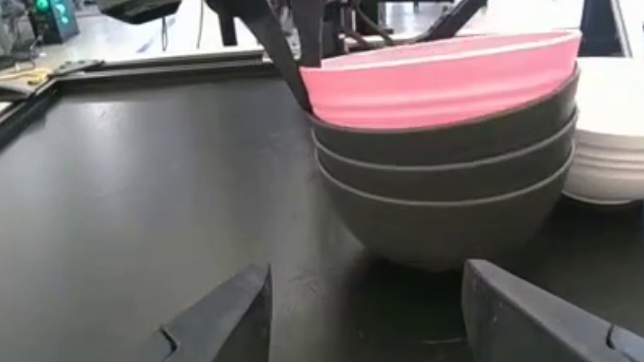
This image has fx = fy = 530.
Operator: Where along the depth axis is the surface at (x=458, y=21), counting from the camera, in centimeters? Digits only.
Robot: 70.4
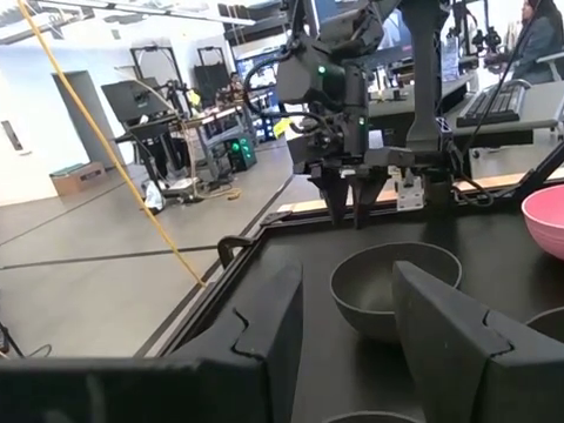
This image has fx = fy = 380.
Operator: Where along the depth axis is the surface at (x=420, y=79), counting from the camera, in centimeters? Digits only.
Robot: 64.8
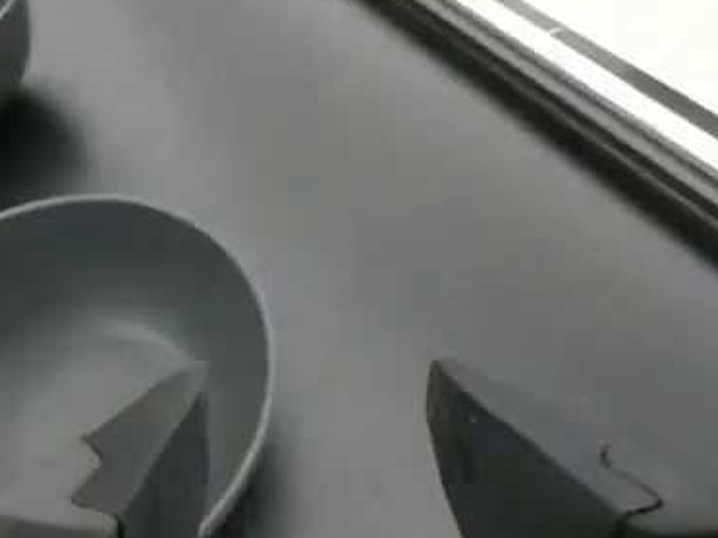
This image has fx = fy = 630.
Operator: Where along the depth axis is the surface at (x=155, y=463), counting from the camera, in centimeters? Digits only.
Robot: 6.5
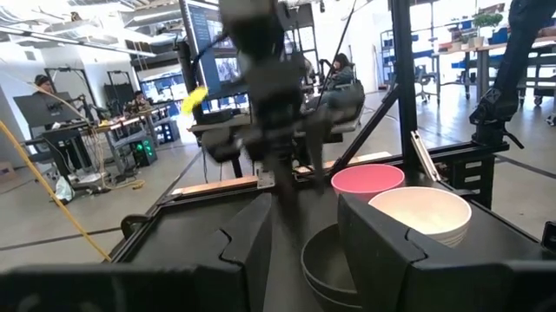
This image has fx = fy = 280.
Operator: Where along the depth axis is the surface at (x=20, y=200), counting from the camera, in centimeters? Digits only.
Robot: 440.3
